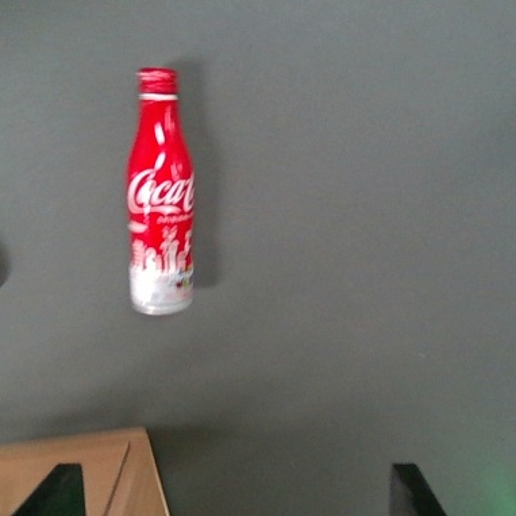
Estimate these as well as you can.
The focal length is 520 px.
If I'm looking through this camera, how far away is the bottle in inches? Format: JSON
Answer:
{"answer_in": 15.1}
Where does the bottle sit, left or right, with respect to the gripper? Format: JSON
Answer:
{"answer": "left"}
